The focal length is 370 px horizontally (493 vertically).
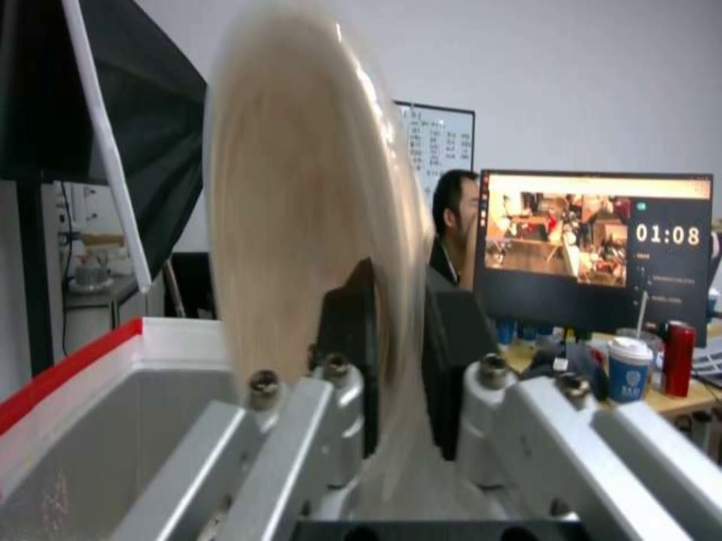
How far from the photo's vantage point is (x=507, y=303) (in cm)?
115.4

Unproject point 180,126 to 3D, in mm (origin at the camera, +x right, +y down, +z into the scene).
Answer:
(-541, -325, 1081)

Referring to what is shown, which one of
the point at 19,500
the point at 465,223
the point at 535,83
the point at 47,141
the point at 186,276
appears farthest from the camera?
the point at 535,83

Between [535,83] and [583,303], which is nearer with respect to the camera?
[583,303]

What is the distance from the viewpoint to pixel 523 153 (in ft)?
9.43

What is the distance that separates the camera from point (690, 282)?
0.99 meters

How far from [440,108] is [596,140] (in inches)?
59.98

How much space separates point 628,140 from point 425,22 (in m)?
2.04

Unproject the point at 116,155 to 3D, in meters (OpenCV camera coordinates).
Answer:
(-0.640, -0.229, 0.943)

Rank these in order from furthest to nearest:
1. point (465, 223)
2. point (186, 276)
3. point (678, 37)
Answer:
point (678, 37) → point (186, 276) → point (465, 223)

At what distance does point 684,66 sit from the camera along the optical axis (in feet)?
10.67

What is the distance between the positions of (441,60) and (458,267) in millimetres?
1542

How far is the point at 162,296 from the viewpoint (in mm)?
2310

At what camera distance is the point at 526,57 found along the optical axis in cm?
279.9

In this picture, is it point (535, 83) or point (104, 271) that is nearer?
point (104, 271)

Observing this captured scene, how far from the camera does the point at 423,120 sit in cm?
254.2

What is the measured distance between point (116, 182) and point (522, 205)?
1.16 m

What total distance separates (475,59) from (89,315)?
104.10 inches

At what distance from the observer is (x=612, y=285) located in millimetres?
1047

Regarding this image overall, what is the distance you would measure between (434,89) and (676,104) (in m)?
2.44

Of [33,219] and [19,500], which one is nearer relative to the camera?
[19,500]

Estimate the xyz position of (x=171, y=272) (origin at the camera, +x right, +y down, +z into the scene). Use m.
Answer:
(-1.187, 0.004, 2.275)

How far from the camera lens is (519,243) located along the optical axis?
113.3 cm
